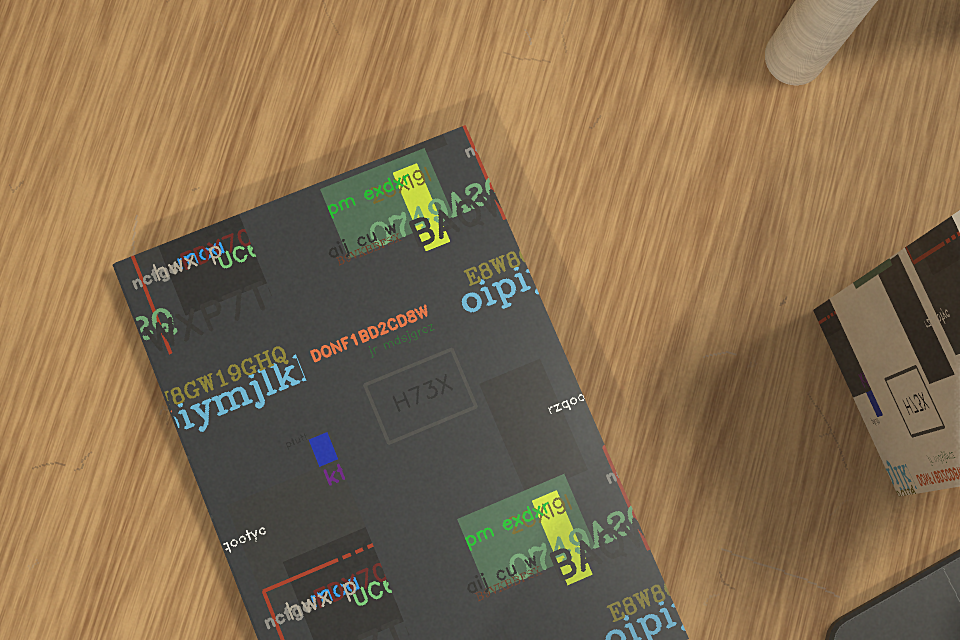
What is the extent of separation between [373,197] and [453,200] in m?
0.031

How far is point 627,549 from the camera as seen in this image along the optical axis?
53.3cm

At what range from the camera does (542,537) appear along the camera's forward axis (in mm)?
532

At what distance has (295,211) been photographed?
0.550 metres

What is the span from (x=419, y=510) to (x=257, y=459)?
63 millimetres

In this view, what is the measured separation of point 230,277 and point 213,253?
11mm

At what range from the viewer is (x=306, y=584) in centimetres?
52.6

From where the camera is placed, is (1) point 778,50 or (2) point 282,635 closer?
(2) point 282,635

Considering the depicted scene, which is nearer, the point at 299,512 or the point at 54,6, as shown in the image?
the point at 299,512

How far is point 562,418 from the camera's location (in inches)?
21.27

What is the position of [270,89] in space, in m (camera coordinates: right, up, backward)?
(-0.083, 0.092, -0.573)

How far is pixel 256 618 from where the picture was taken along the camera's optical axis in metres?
0.523

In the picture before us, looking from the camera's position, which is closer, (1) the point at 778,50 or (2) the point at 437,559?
(2) the point at 437,559

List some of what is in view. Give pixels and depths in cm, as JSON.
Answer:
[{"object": "book", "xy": [392, 417], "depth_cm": 53.8}]

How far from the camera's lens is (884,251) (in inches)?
22.50

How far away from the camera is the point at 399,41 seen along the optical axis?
0.579 m

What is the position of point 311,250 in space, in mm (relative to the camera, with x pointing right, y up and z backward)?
(-64, 26, -548)

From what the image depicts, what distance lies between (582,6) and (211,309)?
193 mm
